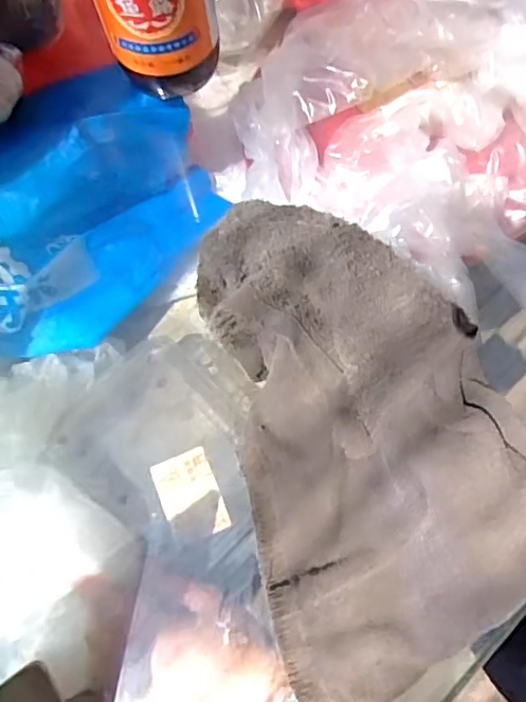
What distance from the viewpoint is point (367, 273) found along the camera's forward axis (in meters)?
0.336

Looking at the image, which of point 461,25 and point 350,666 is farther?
point 461,25

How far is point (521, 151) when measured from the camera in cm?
52.8

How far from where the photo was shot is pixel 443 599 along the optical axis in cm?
31.5

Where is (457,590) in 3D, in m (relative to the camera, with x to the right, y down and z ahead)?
(0.100, 0.121, 0.313)

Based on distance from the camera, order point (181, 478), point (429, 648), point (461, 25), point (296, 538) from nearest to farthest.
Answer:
point (429, 648), point (296, 538), point (181, 478), point (461, 25)

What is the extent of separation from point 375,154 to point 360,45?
0.089 meters

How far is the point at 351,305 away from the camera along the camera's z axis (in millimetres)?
329

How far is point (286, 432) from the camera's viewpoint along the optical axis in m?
0.347

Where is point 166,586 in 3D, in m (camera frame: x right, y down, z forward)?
(-0.063, 0.153, 0.408)

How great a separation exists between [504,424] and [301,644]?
0.159 metres

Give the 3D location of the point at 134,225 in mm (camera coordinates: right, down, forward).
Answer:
(-110, -109, 518)

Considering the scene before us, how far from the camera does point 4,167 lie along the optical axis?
44.1 cm

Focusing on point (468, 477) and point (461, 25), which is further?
point (461, 25)

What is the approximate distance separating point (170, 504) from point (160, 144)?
0.291m

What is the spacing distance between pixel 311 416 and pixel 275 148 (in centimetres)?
26.5

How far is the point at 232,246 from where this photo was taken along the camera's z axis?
13.77 inches

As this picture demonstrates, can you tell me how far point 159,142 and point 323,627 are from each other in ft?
1.263

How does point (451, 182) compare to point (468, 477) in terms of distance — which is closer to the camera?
point (468, 477)

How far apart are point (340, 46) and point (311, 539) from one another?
1.219 feet

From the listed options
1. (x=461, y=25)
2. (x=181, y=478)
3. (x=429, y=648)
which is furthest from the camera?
(x=461, y=25)

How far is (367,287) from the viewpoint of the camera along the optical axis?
0.334 meters

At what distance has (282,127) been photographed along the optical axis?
1.654 ft
